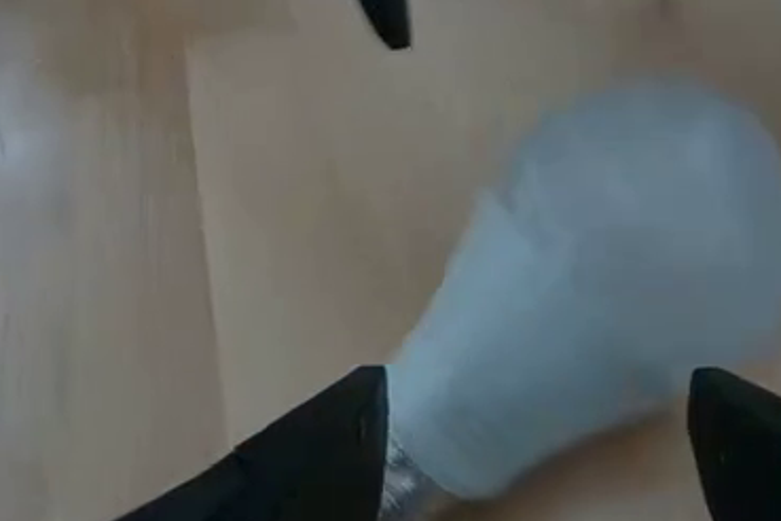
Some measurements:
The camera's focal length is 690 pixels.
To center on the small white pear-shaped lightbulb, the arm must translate right.
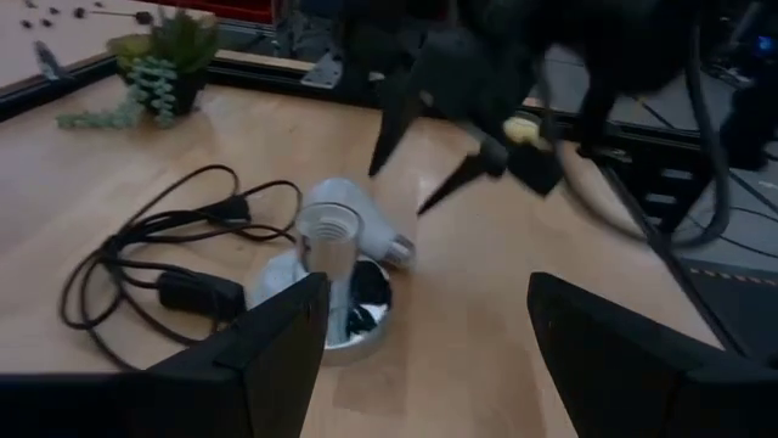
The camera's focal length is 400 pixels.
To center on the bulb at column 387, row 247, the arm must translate left.
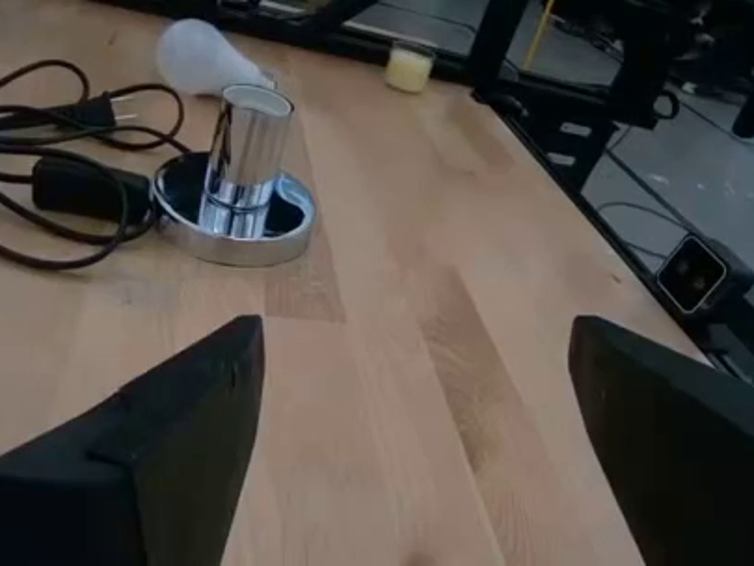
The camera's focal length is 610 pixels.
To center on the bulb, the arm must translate left.
